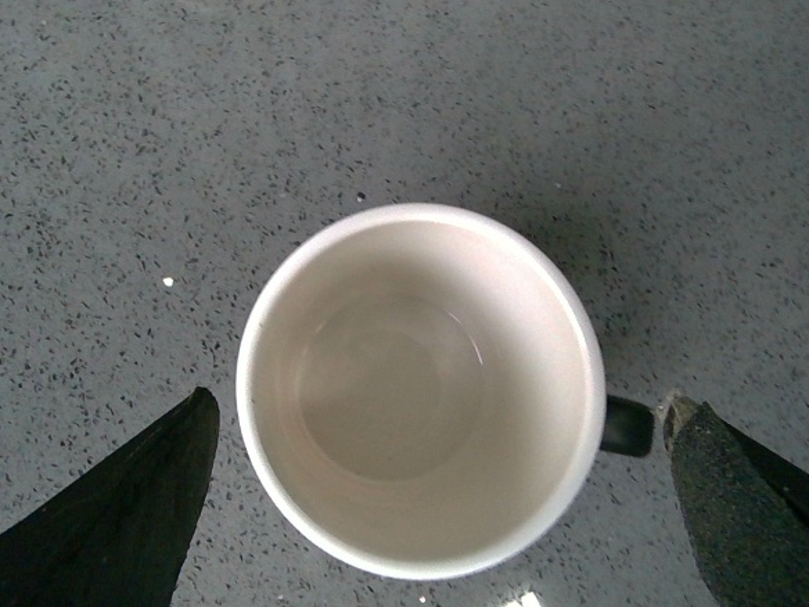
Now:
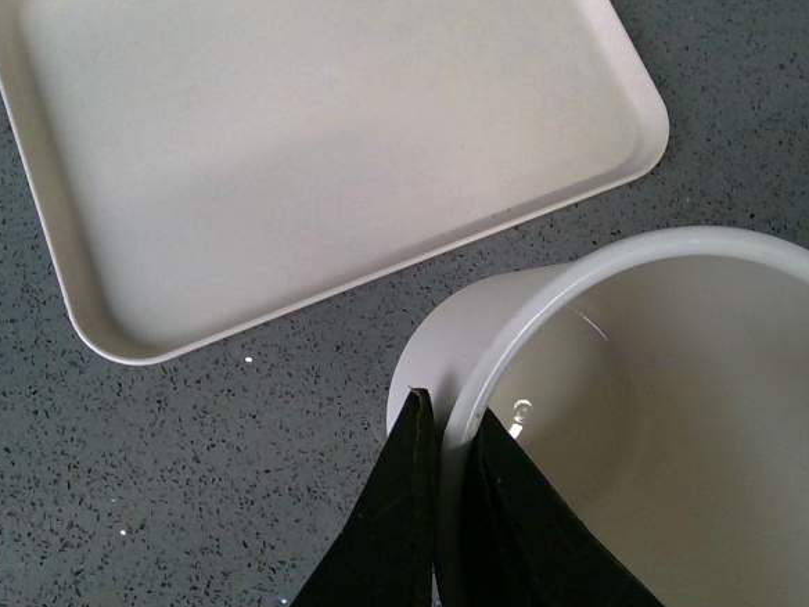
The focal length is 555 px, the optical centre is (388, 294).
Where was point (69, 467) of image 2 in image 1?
[139, 80]
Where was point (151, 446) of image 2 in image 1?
[220, 61]
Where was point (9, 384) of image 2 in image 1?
[71, 9]
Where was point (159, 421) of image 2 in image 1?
[227, 40]
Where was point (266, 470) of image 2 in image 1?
[336, 81]
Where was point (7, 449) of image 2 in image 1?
[75, 65]
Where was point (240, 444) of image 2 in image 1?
[308, 58]
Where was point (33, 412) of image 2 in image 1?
[99, 33]
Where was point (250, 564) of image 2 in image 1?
[327, 161]
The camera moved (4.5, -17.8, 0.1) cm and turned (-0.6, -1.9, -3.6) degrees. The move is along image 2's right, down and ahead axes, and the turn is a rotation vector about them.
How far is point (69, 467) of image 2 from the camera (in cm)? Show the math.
Same point in image 1: (139, 80)
Lens distortion: small
Corrected for the turn = (139, 80) rotated by (0.6, 1.9, 3.6) degrees = (174, 62)
Shift in y = 62 - 467 = -405 px
Pixels from centre = 62 - 294 = -232 px
Depth = (focal length · move down - pixels from centre · move ahead) / shift = (555 · (-17.8) - (-232) · 0.1) / (-405) = (-9879 - (-23.2)) / (-405) = -9855.8 / (-405) = 24.3 cm
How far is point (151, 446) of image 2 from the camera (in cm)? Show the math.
Same point in image 1: (220, 61)
Lens distortion: small
Corrected for the turn = (220, 61) rotated by (0.6, 1.9, 3.6) degrees = (254, 47)
Shift in y = 47 - 446 = -399 px
Pixels from centre = 47 - 294 = -247 px
Depth = (focal length · move down - pixels from centre · move ahead) / shift = (555 · (-17.8) - (-247) · 0.1) / (-399) = (-9879 - (-24.7)) / (-399) = -9854.3 / (-399) = 24.7 cm
